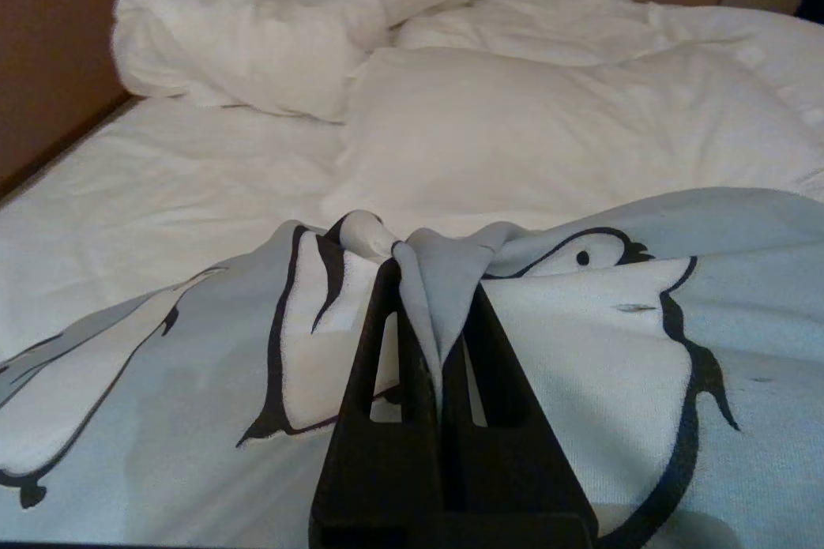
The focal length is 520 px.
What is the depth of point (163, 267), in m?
0.664
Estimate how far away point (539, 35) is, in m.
1.131
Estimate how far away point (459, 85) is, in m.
0.790
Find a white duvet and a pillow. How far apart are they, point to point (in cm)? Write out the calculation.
White duvet: at (532, 109), depth: about 75.5 cm
Pillow: at (487, 133), depth: about 73.6 cm
Difference in the image plane: about 8.2 cm
Depth difference = 75.5 - 73.6 = 1.9 cm
Total distance = sqrt(difference in the image plane^2 + depth difference^2) = sqrt(8.2^2 + 1.9^2) = 8.4 cm
